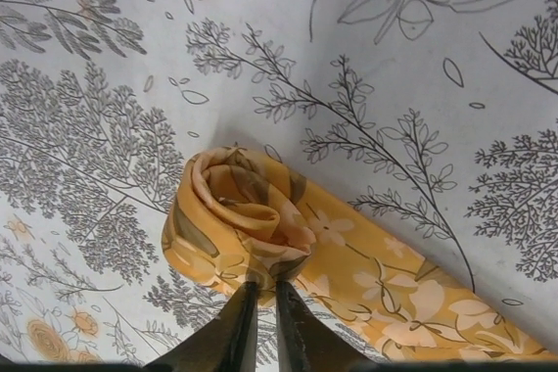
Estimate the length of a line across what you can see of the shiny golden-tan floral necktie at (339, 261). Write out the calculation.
True size ≈ 12.1 cm
Endpoints: (176, 196), (528, 336)
Apparent size = sqrt((528 - 176)^2 + (336 - 196)^2) = 379 px
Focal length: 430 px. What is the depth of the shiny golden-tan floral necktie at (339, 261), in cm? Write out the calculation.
Depth = focal length * true size / apparent size = 430 * 12.1 / 379 = 13.7 cm
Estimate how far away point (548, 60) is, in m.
0.106
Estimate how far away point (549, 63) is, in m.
0.106
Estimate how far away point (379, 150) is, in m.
0.134
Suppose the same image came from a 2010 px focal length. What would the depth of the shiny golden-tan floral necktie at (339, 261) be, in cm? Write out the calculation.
Depth = focal length * true size / apparent size = 2010 * 12.1 / 379 = 64.2 cm
